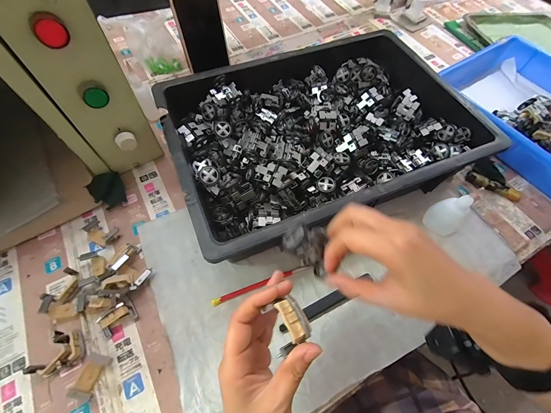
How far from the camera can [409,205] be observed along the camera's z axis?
1.370 feet

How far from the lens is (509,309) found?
0.20 metres

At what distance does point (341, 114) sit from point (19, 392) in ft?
1.82

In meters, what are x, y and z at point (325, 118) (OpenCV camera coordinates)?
(0.077, -0.134, 0.404)

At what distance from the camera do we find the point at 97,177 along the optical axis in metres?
0.41

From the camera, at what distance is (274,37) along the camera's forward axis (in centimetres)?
63.1

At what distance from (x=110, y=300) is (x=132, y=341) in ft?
0.19

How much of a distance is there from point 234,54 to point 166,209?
40.6 cm

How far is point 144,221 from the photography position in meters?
0.40

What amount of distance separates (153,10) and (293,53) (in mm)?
460

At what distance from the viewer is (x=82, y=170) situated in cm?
40.3

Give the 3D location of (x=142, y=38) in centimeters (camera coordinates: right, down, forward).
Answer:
(-26.9, -34.0, 53.3)

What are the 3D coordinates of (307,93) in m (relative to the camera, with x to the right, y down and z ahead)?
(0.057, -0.201, 0.467)

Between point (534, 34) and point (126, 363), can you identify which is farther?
point (534, 34)

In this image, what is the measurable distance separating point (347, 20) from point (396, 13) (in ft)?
0.43

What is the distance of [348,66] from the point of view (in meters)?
0.47

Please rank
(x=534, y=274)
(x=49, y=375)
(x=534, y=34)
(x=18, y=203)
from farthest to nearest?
(x=534, y=274), (x=534, y=34), (x=18, y=203), (x=49, y=375)

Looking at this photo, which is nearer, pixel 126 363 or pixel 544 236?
pixel 126 363

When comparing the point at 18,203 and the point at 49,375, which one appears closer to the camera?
the point at 49,375

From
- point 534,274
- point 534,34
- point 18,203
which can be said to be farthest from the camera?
point 534,274

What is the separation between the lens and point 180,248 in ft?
1.23

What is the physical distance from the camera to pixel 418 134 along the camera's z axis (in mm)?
415

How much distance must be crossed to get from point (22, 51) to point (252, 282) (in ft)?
1.14
